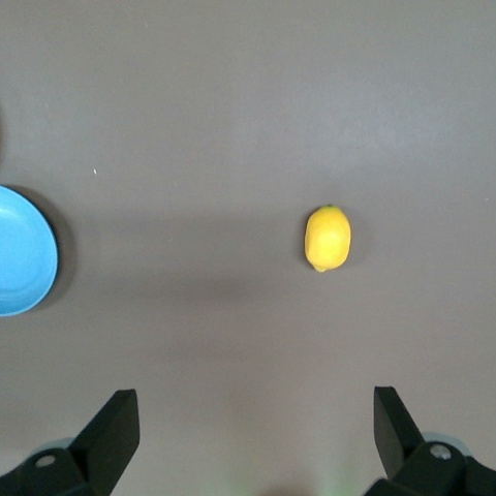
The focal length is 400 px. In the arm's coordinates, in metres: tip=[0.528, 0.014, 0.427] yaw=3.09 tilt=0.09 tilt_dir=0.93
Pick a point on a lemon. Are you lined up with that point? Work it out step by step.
Lemon: at (329, 229)
Going straight down, the gripper lands at: (286, 236)
Offset right in the picture ~ 0.057 m
Offset up in the picture ~ 0.016 m
Picture right, in the arm's axes = (cos(yaw), sin(yaw)) = (cos(3.09), sin(3.09)) = (-0.999, 0.052)
Picture up, in the arm's axes = (-sin(yaw), cos(yaw)) = (-0.052, -0.999)
Move = offset right * picture right + offset up * picture up = 0.057 * (-0.999, 0.052) + 0.016 * (-0.052, -0.999) = (-0.058, -0.013) m
Goal = tip + move = (0.528, 0.014) + (-0.058, -0.013) = (0.470, 0.001) m
Distance to move = sqrt((-0.058)**2 + (-0.013)**2) = 0.059 m
Lined up (within 0.02 m)? 0.059 >= 0.02, so no
